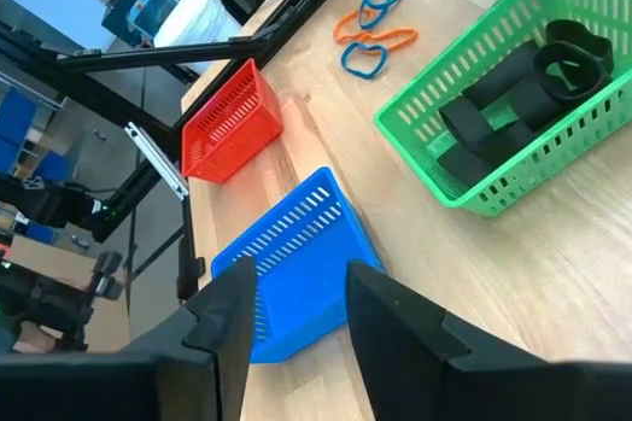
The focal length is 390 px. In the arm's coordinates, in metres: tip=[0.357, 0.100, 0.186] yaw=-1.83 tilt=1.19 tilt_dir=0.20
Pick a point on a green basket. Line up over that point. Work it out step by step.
Green basket: at (612, 9)
Spot straight below the gripper: (544, 377)
Gap right in the image ≈ 0.117 m
Gap up in the image ≈ 0.182 m
Image right, in the arm's axes = (cos(yaw), sin(yaw)) = (cos(-1.83), sin(-1.83)) = (-0.256, -0.967)
Image up, in the arm's axes = (-sin(yaw), cos(yaw)) = (0.967, -0.256)
Move = gap right × image right + gap up × image up = 0.117 × (-0.256, -0.967) + 0.182 × (0.967, -0.256) = (0.146, -0.160) m
New position = tip + move = (0.357, 0.100) + (0.146, -0.160) = (0.503, -0.060) m
Distance to move = √(0.146² + (-0.160)²) = 0.217 m
Lined up to begin with (within 0.02 m)? 0.217 ≥ 0.02, so no
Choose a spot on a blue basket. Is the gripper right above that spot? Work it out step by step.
Blue basket: at (304, 240)
Spot straight below the gripper: (544, 377)
Gap right in the image ≈ -0.149 m
Gap up in the image ≈ 0.145 m
Image right, in the arm's axes = (cos(yaw), sin(yaw)) = (cos(-1.83), sin(-1.83)) = (-0.256, -0.967)
Image up, in the arm's axes = (-sin(yaw), cos(yaw)) = (0.967, -0.256)
Move = gap right × image right + gap up × image up = -0.149 × (-0.256, -0.967) + 0.145 × (0.967, -0.256) = (0.178, 0.107) m
New position = tip + move = (0.357, 0.100) + (0.178, 0.107) = (0.535, 0.207) m
Distance to move = √(0.178² + 0.107²) = 0.208 m
Lined up (within 0.02 m)? 0.208 ≥ 0.02, so no
